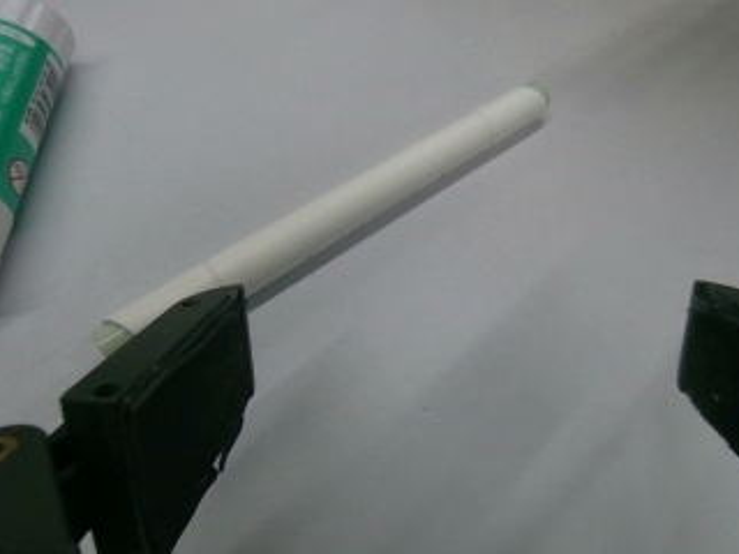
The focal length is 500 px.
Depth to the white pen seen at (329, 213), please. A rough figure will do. About 14 cm.
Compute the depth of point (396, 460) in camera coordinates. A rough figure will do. About 11 cm.
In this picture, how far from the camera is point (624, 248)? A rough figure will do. About 14 cm.
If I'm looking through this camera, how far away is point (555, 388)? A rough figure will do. About 12 cm.
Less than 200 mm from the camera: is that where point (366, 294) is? Yes.
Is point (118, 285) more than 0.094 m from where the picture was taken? Yes.
